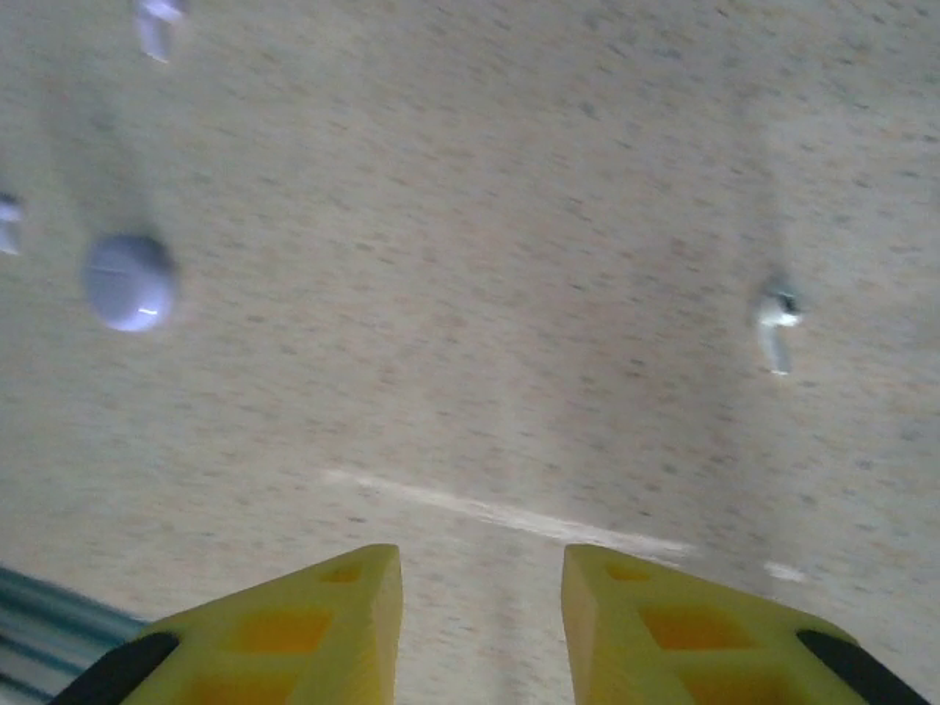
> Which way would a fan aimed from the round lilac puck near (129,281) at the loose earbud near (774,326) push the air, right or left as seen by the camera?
Right.
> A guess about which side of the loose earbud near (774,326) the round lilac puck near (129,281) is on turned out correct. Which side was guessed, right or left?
Left.
